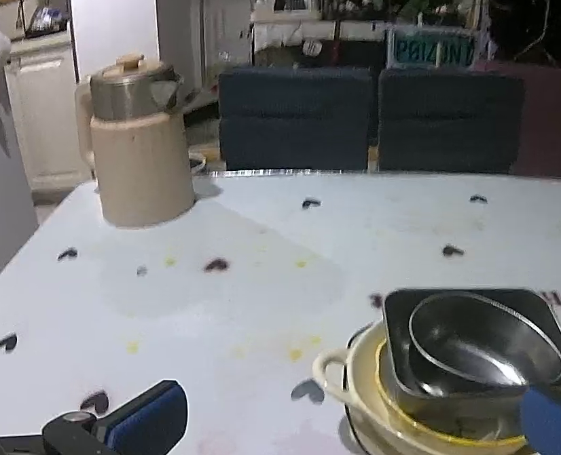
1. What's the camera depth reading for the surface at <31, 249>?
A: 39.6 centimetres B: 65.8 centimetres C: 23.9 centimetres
B: 65.8 centimetres
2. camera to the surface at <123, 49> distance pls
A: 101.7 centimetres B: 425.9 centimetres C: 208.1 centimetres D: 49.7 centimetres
C: 208.1 centimetres
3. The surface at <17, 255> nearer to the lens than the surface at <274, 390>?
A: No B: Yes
A: No
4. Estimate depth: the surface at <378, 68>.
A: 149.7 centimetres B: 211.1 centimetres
B: 211.1 centimetres
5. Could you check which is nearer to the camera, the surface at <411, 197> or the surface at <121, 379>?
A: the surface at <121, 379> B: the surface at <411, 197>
A: the surface at <121, 379>
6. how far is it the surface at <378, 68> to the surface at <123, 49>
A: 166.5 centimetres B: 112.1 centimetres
B: 112.1 centimetres
